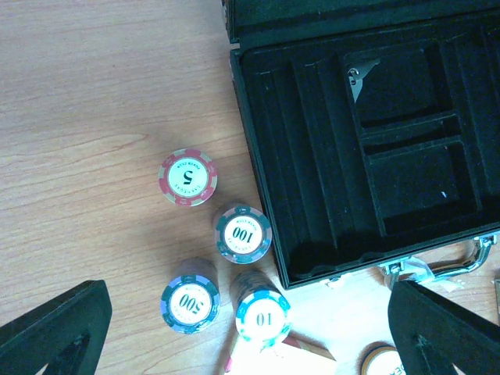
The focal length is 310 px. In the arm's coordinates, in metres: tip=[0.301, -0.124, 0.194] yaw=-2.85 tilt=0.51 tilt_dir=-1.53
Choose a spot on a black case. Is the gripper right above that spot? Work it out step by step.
Black case: pixel (383, 177)
Spot straight below the gripper: (226, 248)
Error right in the image ≈ 0.152 m
Error up in the image ≈ 0.056 m
Image right, in the arm's axes = (cos(yaw), sin(yaw)) = (cos(-2.85), sin(-2.85)) = (-0.958, -0.287)
Image up, in the arm's axes = (-sin(yaw), cos(yaw)) = (0.287, -0.958)
Move = error right · image right + error up · image up = 0.152 · (-0.958, -0.287) + 0.056 · (0.287, -0.958) = (-0.130, -0.097) m
Goal = tip + move = (0.301, -0.124) + (-0.130, -0.097) = (0.171, -0.221) m
Length of the move = √((-0.130)² + (-0.097)²) = 0.162 m
Lined up (within 0.02 m)? 0.162 ≥ 0.02, so no
